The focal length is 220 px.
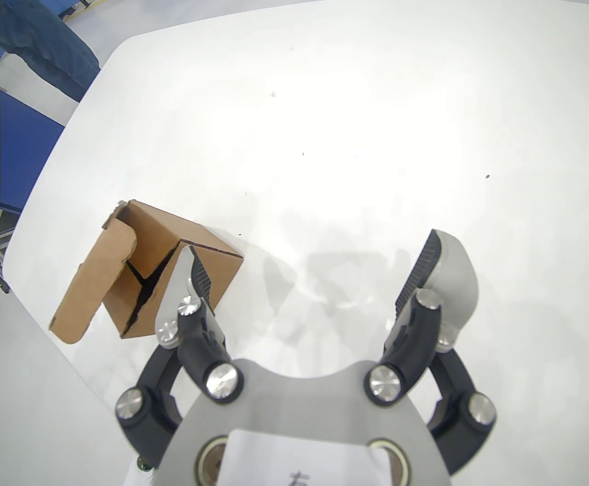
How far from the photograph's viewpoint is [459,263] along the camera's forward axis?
76 millimetres

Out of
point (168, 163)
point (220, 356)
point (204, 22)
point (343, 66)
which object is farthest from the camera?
point (204, 22)

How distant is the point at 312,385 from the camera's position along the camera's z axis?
56 millimetres

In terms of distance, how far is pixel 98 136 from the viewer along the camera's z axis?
38.6cm

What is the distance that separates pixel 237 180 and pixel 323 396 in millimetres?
241

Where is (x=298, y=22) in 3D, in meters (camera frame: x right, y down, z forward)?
(-0.003, -0.307, 0.309)

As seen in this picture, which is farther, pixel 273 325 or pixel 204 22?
pixel 204 22

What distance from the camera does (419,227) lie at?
18.8cm

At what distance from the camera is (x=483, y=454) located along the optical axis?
0.440 feet

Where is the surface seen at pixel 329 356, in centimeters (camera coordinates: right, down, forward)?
(2.4, 9.9, 17.9)

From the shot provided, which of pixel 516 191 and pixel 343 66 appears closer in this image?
pixel 516 191

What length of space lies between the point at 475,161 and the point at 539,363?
0.160 meters

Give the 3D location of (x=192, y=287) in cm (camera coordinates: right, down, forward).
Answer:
(-4.3, 2.2, 8.8)

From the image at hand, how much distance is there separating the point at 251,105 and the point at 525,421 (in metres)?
0.396

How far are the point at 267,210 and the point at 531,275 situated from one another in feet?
0.737

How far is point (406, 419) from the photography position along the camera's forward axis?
5.0 cm

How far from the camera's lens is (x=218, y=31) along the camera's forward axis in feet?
1.195

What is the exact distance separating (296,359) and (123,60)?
0.684m

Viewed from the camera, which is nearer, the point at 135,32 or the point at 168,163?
the point at 168,163

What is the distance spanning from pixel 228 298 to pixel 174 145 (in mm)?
240

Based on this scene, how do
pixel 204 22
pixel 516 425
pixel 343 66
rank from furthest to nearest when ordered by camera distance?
pixel 204 22 > pixel 343 66 > pixel 516 425

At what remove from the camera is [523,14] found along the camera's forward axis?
0.211 metres

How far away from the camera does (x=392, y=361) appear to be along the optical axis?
64mm
